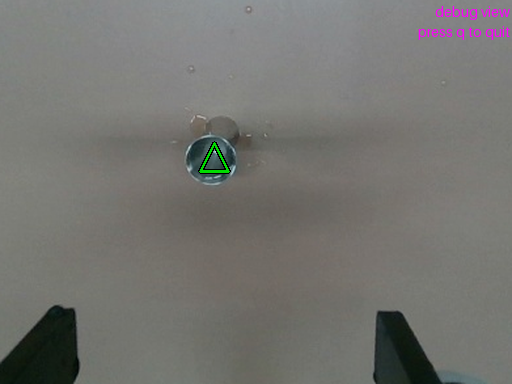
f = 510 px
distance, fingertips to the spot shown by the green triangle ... 13.6 in
